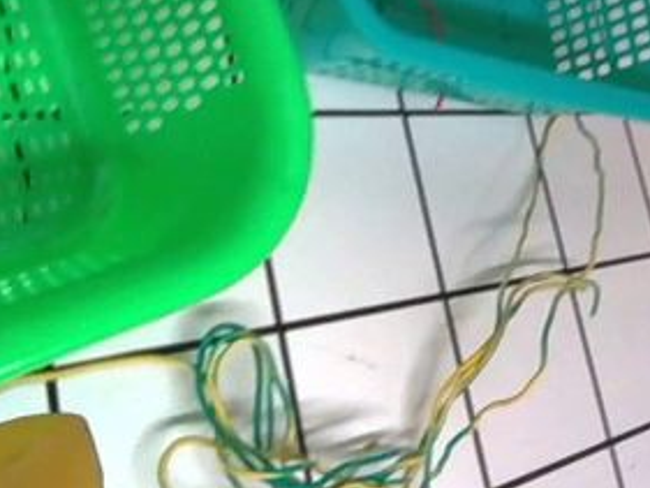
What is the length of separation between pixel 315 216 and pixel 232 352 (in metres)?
0.078

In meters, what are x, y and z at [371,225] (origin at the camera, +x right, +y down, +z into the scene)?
(0.024, -0.010, 0.462)

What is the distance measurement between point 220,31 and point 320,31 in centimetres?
7.0

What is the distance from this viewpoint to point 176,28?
35.0cm

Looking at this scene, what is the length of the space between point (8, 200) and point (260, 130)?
0.103 meters

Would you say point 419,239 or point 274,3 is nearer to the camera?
point 274,3

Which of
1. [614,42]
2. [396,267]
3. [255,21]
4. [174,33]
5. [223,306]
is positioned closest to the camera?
[255,21]

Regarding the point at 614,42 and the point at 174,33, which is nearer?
the point at 174,33

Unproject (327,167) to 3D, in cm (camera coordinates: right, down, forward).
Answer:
(0.2, -3.8, 45.5)

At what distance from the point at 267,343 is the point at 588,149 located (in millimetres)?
272

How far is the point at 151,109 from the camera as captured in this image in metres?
0.368

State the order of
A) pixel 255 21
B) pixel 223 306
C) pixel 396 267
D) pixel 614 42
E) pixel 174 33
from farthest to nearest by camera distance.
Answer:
pixel 614 42
pixel 396 267
pixel 223 306
pixel 174 33
pixel 255 21

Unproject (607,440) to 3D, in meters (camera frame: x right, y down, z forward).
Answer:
(0.162, 0.113, 0.524)

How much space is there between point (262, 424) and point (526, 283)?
0.182 meters

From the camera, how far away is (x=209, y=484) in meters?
0.389

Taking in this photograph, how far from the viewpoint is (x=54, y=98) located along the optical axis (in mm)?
381

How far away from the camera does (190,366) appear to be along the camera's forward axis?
0.393m

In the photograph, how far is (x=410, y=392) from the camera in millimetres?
454

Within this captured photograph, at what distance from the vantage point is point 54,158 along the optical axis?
1.237 ft

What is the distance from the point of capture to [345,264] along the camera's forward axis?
0.448 m

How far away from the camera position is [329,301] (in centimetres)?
43.8

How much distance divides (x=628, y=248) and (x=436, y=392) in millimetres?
191

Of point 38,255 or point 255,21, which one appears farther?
point 38,255
